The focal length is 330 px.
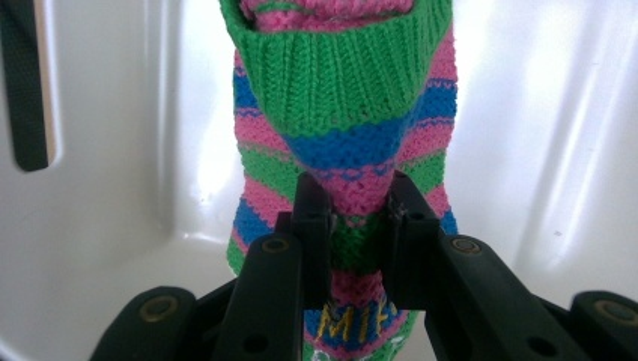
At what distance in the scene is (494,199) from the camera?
0.189m

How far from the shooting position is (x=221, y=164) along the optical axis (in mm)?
187

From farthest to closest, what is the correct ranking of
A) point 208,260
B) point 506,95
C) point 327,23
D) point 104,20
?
1. point 208,260
2. point 506,95
3. point 104,20
4. point 327,23

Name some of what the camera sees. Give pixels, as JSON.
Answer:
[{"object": "striped sock", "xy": [342, 113]}]

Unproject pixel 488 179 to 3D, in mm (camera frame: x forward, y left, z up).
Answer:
(186, -97, 0)

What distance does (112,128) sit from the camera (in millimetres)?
159

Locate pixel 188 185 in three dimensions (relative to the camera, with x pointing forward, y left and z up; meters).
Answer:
(0.190, 0.075, -0.003)

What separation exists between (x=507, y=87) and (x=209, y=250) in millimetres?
193

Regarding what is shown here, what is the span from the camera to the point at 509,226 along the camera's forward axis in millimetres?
193

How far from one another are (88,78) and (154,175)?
0.197ft

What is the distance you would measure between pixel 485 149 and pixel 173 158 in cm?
17.6

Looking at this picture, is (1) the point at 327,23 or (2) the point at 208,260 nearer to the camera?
(1) the point at 327,23

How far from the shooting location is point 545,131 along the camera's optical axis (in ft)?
0.587

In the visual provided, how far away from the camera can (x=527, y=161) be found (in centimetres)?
18.3

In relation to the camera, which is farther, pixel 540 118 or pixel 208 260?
pixel 208 260

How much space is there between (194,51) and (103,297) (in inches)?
5.16

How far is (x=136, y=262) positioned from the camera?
180mm

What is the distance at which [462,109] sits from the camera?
0.177 metres
